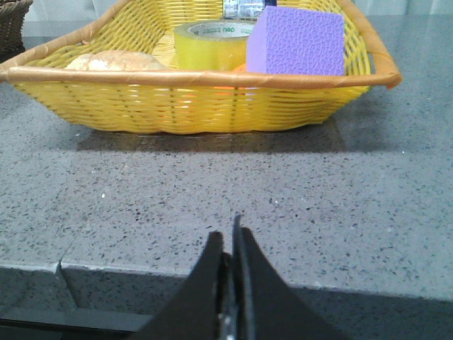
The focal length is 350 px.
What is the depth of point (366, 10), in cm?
67.2
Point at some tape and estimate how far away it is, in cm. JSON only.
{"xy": [209, 44], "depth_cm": 33.5}
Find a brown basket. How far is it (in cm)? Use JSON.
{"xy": [13, 15], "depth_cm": 51.2}
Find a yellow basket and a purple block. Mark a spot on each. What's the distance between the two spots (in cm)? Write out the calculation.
Yellow basket: pixel (173, 100), depth ≈ 25.6 cm
Purple block: pixel (291, 40), depth ≈ 25.1 cm
Gap in the image plane ≈ 9.5 cm
Depth gap = 25.6 - 25.1 = 0.5 cm
Straight-line distance = √(gap in the image plane² + depth gap²) = √(9.5² + 0.5²) = 9.5 cm
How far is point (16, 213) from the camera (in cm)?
22.4
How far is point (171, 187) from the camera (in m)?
0.241
